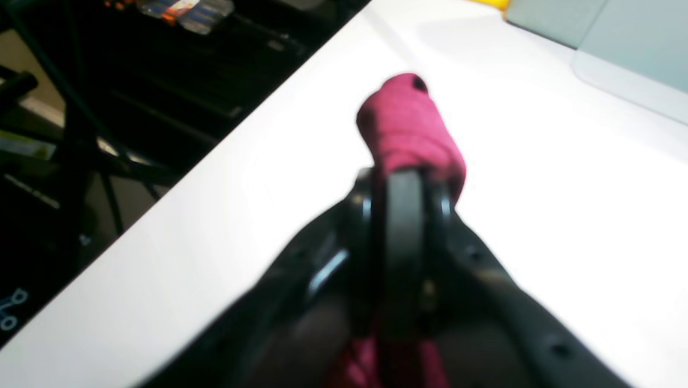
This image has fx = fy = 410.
the spot at 201,136 distance to camera:
31 in
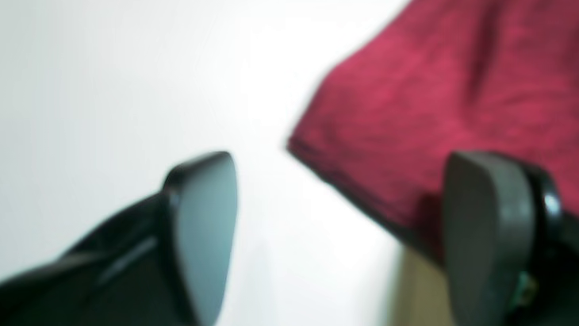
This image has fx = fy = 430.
the spot at 496,166 distance to camera:
3 in
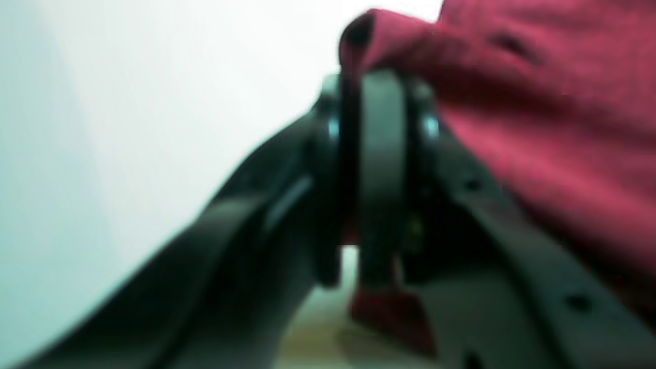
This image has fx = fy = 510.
the spot at 650,130 distance to camera:
8 in
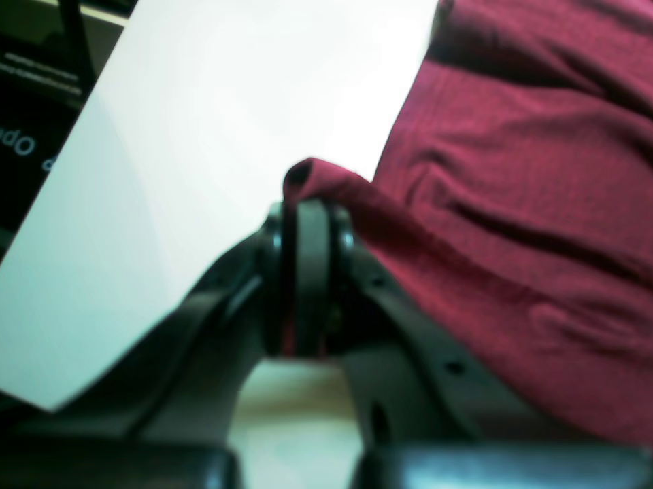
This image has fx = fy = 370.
the spot at 558,200 distance to camera:
10 in
